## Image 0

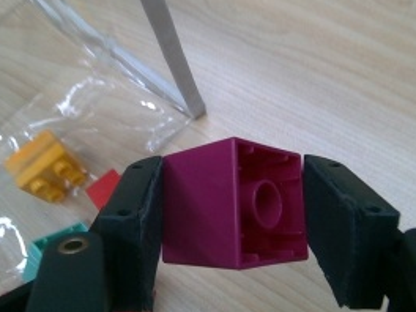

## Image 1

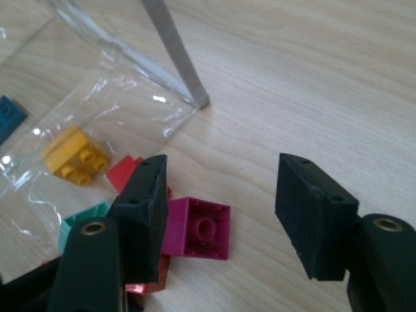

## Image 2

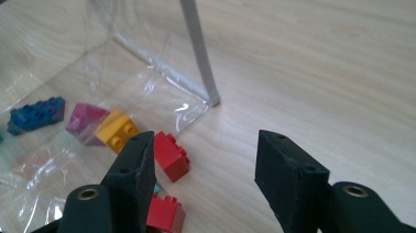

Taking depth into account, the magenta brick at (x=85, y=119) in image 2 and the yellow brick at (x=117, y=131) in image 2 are 0.038 m apart.
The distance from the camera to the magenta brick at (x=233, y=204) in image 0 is 0.086 m.
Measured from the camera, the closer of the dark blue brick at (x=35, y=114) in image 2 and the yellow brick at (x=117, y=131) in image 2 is the yellow brick.
